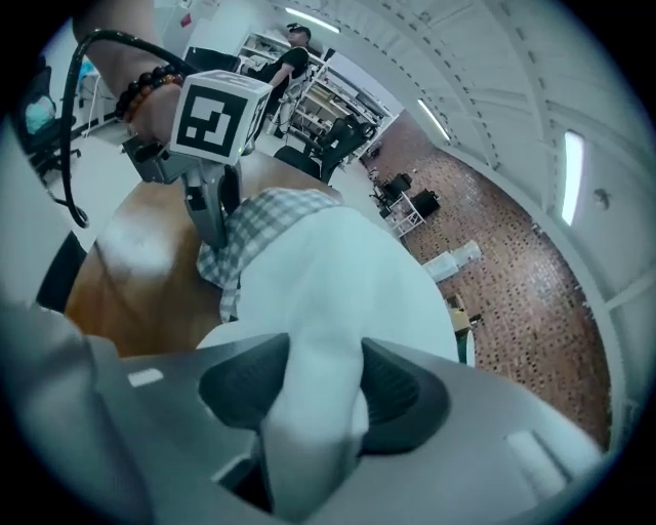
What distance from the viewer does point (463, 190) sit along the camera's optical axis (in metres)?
2.610

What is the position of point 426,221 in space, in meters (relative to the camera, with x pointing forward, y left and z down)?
(3.189, -2.336, -0.826)

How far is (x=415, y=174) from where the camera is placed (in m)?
3.928

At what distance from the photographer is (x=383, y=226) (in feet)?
11.029

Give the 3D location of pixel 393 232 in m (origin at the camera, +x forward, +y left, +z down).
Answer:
(3.550, -1.613, -0.612)

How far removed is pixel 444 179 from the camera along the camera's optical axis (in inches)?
121.82

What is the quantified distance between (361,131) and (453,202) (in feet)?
9.865

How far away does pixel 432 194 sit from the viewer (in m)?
2.965

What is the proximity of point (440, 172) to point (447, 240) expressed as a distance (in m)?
2.058

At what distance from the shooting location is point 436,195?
312.7 centimetres

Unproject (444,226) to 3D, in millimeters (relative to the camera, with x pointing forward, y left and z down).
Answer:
(2803, -2511, -669)

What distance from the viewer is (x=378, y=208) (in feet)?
12.598

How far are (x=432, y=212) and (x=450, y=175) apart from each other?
117.1 centimetres

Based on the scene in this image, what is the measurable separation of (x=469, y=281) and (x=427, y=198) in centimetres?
196.0

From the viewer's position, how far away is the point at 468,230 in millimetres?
2329

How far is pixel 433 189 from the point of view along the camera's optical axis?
3.301 metres
